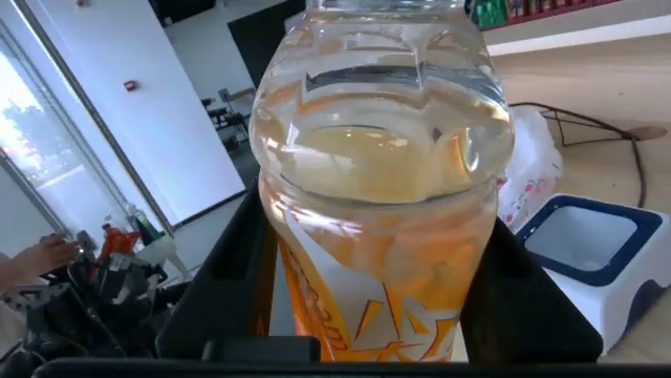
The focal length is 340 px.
Input: Is the surface at (x=606, y=105) further away from the camera than the scanner @ (x=592, y=242)?
Output: Yes
Input: From the camera, how far is the surface at (x=607, y=72)? Give it in mm. Tell me briefly.
Output: Looks like 561mm.
Input: Tell me how far into the scene the surface at (x=596, y=253) sits, measured from the camera. Give it in mm. Tell me briefly.
Output: About 286mm.
Input: please estimate depth for the surface at (x=48, y=314)
Give it in mm. Tell me briefly.
Output: That's 494mm.
